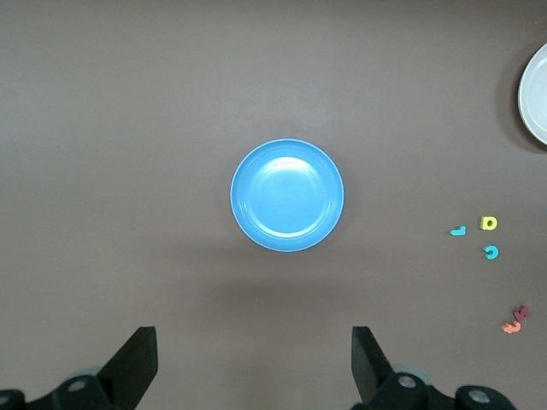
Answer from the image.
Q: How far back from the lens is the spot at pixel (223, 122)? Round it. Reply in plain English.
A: Seen from the camera, the spot at pixel (223, 122) lies at a depth of 0.58 m.
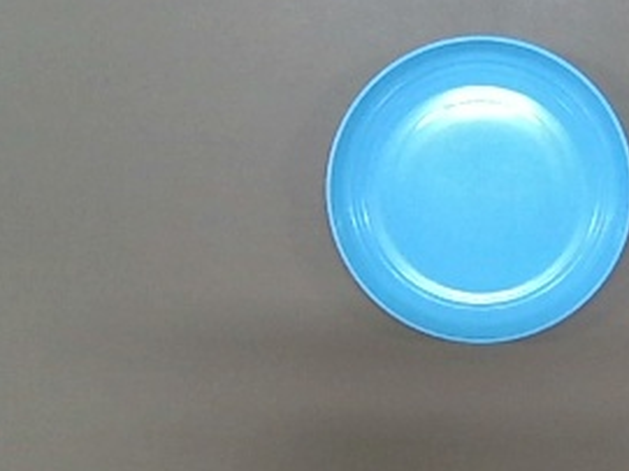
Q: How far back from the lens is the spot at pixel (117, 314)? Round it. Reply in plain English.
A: Seen from the camera, the spot at pixel (117, 314) lies at a depth of 0.64 m.
